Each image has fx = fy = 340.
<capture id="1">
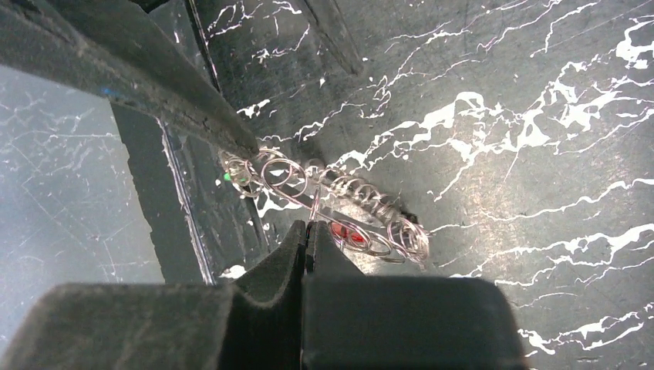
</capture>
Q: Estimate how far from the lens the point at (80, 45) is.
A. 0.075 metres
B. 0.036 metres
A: A. 0.075 metres
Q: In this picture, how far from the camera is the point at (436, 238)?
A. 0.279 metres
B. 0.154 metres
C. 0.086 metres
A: A. 0.279 metres
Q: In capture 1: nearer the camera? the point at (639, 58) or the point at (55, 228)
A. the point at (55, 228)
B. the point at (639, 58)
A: B. the point at (639, 58)
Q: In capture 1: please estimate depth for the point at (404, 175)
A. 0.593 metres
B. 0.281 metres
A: B. 0.281 metres
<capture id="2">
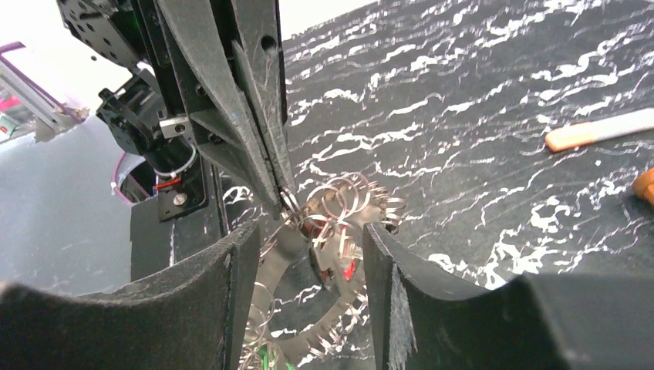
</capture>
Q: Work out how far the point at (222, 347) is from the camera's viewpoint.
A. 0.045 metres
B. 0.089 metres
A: B. 0.089 metres
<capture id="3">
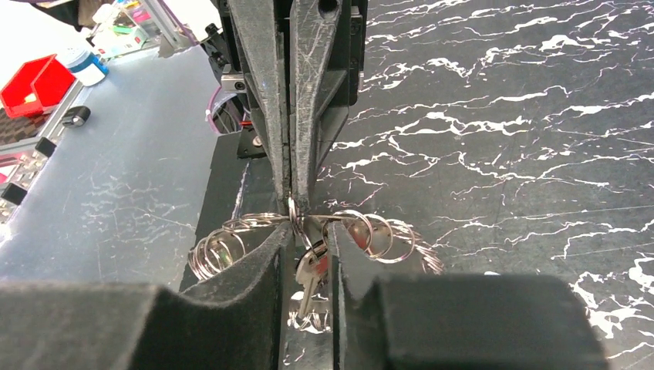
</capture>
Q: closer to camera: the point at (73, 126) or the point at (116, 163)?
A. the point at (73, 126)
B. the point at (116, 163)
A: B. the point at (116, 163)
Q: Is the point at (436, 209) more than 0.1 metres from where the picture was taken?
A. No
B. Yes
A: B. Yes
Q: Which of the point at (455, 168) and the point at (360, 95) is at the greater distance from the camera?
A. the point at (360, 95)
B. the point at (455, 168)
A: A. the point at (360, 95)
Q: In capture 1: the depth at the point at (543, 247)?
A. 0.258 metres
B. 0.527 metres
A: A. 0.258 metres
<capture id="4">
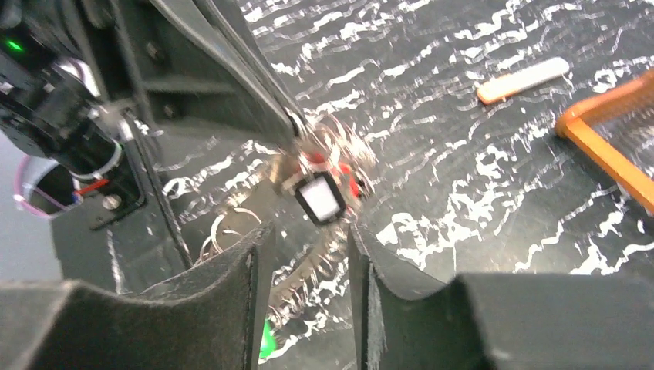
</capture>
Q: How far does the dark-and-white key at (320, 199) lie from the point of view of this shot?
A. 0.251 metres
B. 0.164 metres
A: B. 0.164 metres
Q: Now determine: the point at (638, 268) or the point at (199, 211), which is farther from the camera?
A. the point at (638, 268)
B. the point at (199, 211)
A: B. the point at (199, 211)
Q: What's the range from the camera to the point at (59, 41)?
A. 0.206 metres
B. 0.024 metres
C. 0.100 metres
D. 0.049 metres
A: A. 0.206 metres
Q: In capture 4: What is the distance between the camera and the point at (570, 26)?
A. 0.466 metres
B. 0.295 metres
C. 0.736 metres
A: A. 0.466 metres
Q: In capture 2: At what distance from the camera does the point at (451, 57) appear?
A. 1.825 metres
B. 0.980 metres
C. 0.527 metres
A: C. 0.527 metres
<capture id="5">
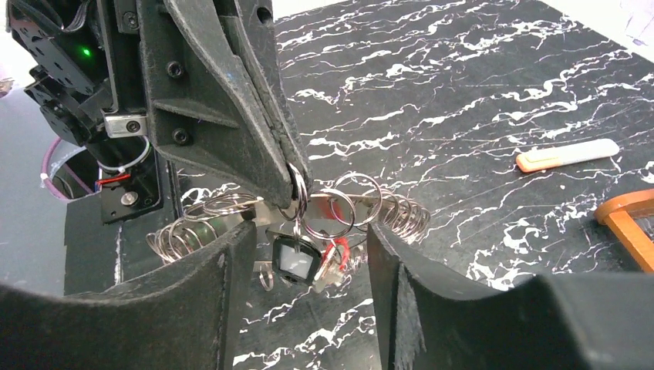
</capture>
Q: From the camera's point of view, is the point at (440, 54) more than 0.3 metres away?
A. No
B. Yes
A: B. Yes
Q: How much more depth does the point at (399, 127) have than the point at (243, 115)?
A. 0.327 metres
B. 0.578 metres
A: A. 0.327 metres
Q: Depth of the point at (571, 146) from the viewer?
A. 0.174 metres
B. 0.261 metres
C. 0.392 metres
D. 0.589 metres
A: C. 0.392 metres
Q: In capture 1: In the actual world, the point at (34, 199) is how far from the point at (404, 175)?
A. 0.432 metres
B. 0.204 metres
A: A. 0.432 metres
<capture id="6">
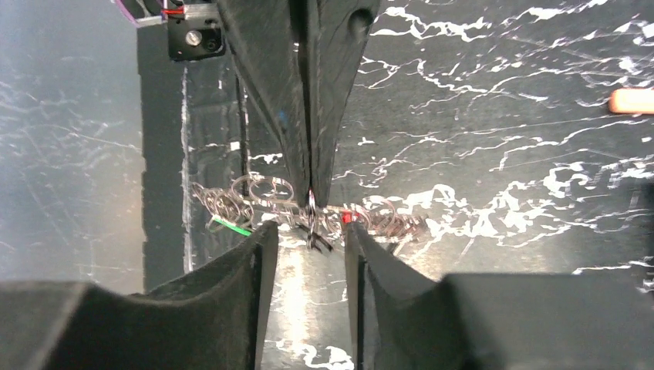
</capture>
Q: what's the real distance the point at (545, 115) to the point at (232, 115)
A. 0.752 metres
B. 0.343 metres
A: B. 0.343 metres
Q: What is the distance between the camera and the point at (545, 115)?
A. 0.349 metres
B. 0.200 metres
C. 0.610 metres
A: A. 0.349 metres
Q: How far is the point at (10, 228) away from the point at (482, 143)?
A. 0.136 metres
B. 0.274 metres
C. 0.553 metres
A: C. 0.553 metres
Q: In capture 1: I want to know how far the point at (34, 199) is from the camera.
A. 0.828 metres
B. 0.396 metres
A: B. 0.396 metres
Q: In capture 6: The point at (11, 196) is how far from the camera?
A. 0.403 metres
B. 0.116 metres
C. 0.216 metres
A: A. 0.403 metres
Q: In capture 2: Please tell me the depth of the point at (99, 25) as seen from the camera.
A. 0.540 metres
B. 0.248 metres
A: B. 0.248 metres
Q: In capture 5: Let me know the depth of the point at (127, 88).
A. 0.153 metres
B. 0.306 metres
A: A. 0.153 metres
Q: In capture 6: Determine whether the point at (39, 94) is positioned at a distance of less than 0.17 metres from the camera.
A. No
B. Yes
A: A. No
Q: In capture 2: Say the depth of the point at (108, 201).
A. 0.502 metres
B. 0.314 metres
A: A. 0.502 metres
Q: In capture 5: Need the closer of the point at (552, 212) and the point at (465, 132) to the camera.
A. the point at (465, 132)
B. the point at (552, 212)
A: B. the point at (552, 212)
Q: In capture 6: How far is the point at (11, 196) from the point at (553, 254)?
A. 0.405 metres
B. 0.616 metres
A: B. 0.616 metres
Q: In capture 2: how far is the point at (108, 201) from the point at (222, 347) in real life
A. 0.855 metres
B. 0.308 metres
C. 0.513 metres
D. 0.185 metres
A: C. 0.513 metres
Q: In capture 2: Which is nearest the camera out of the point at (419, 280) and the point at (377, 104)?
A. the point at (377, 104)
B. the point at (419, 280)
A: B. the point at (419, 280)
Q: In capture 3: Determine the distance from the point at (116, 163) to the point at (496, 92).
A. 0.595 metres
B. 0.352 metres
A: A. 0.595 metres
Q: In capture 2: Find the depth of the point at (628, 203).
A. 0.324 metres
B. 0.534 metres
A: A. 0.324 metres
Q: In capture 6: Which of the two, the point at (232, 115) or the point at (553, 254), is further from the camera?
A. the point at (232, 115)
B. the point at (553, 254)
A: A. the point at (232, 115)
